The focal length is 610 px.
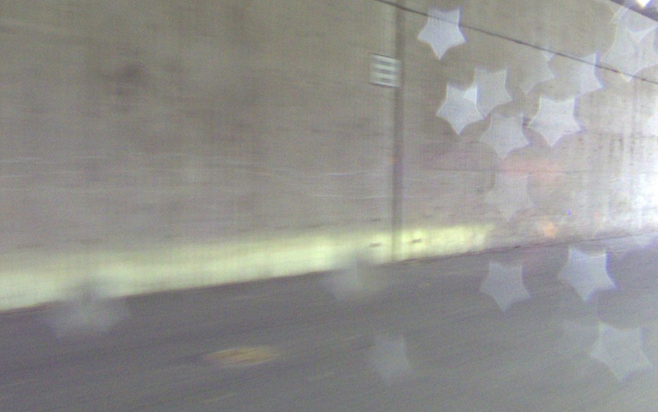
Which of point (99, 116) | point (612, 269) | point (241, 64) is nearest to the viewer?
point (99, 116)

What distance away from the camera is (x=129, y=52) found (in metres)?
6.13

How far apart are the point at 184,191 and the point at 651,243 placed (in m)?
10.4

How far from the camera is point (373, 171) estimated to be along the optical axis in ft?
29.1

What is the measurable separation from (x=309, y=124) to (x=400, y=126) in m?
1.88

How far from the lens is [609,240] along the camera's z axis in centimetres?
1333

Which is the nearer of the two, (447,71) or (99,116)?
(99,116)

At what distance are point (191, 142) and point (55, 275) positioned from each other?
198cm

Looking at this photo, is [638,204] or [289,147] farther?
[638,204]

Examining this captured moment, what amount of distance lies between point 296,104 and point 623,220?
1086 cm

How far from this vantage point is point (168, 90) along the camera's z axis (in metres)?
6.47

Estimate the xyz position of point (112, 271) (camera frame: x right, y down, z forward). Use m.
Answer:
(-2.23, 0.65, 6.13)

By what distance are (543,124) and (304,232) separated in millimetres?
6650

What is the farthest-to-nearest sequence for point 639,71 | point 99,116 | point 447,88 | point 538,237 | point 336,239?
point 639,71, point 538,237, point 447,88, point 336,239, point 99,116

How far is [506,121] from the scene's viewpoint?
11.4 metres

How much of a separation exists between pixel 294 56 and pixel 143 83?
216cm

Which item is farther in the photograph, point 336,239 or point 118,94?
point 336,239

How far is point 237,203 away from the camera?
7.18 metres

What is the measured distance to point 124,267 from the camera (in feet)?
20.3

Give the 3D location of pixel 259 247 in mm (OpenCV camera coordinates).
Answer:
(-866, 480, 7454)

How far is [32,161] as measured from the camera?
5502mm

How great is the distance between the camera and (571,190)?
13.4 meters

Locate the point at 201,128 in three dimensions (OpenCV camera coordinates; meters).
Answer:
(-1.46, -0.85, 6.79)
